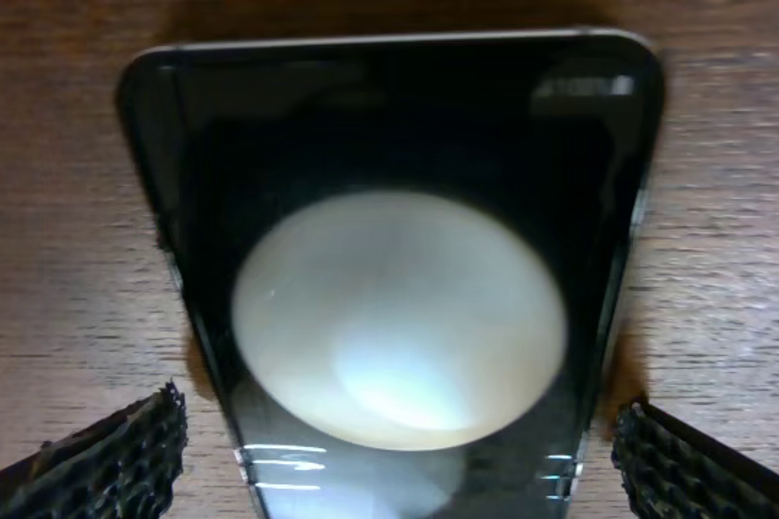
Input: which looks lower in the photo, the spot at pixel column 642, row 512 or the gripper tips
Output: the spot at pixel column 642, row 512
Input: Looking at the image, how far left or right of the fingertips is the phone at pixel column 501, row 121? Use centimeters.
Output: 1.4 centimeters to the right
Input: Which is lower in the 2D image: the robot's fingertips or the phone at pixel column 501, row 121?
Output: the robot's fingertips
